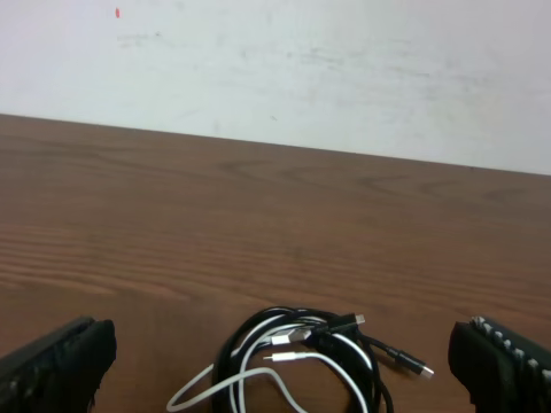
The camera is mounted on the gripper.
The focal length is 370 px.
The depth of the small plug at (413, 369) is 27.0cm.
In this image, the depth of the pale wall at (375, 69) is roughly 53.8cm.
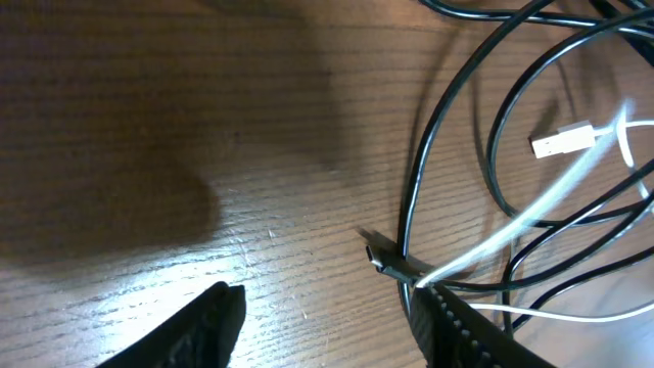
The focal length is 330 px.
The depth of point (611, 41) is 18.7cm.
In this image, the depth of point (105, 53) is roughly 8.6cm.
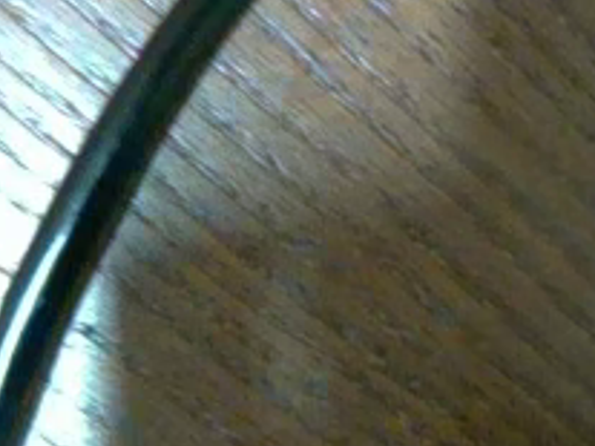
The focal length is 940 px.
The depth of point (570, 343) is 8.9cm.
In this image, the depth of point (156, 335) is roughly 8.9cm.
